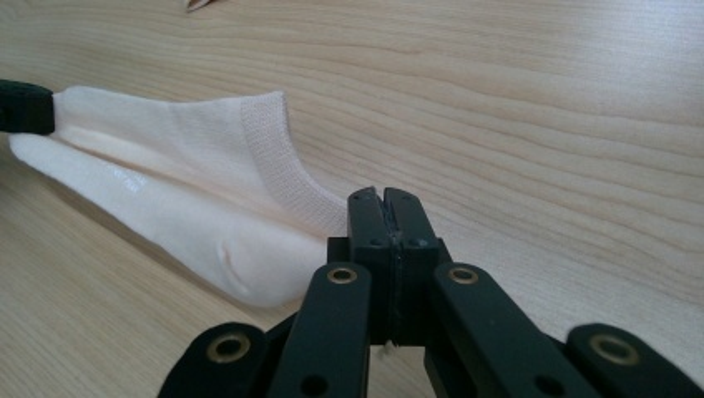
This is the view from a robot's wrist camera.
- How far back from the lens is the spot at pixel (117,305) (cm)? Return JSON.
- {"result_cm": 15.9}
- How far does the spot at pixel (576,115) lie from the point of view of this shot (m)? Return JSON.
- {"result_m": 0.151}
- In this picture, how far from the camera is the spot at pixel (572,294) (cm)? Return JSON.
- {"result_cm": 12.0}
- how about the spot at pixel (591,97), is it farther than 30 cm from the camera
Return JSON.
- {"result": false}
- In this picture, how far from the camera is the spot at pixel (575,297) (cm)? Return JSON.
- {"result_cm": 11.9}
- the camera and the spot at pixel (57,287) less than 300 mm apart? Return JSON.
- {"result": true}
